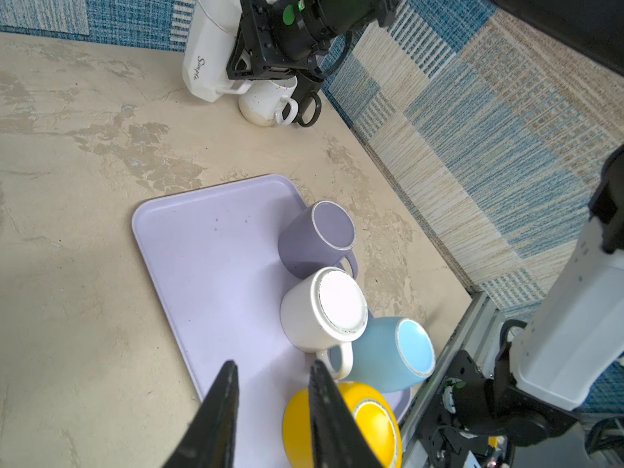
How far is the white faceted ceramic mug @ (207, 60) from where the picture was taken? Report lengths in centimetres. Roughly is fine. 33 centimeters
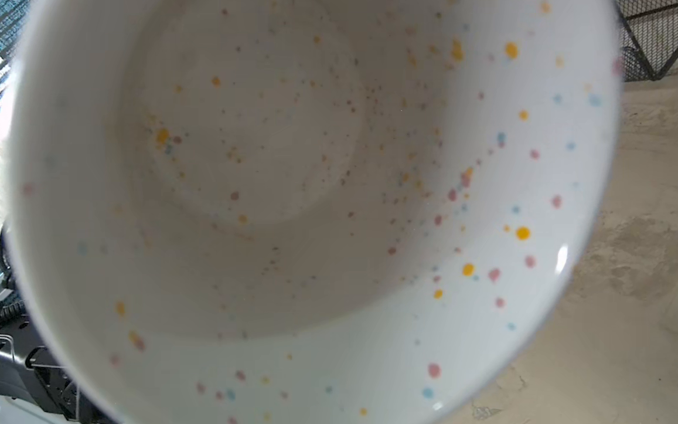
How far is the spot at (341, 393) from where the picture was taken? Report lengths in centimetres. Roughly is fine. 8 centimeters
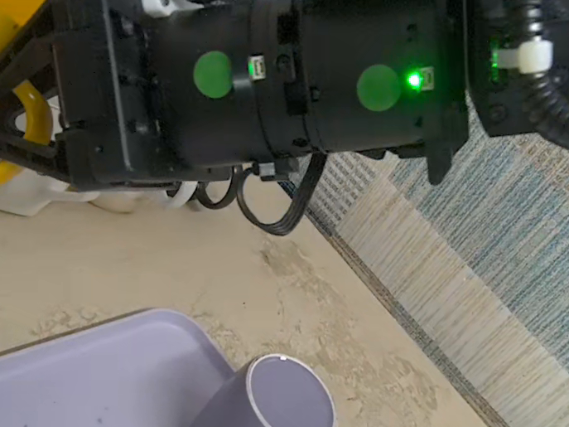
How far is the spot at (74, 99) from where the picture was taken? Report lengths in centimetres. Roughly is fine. 20 centimeters
